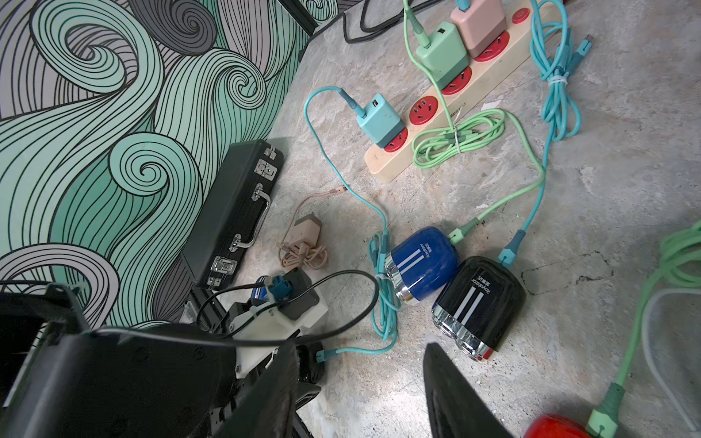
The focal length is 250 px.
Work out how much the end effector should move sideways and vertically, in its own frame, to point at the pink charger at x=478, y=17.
Go 11.7 cm to the right and 14.4 cm up.

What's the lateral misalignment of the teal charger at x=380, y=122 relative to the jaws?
Around 2.6 cm to the right.

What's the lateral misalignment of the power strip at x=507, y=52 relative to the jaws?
Around 15.6 cm to the right.

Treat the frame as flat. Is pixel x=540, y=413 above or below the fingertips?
In the frame, pixel x=540, y=413 is below the fingertips.

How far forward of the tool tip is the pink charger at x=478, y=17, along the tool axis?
23.6 cm in the pointing direction.

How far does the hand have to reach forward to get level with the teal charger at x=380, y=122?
Approximately 24.3 cm.

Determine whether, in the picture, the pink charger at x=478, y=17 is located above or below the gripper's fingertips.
The pink charger at x=478, y=17 appears above the gripper's fingertips in the picture.

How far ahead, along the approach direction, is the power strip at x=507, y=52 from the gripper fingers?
About 24.1 cm.

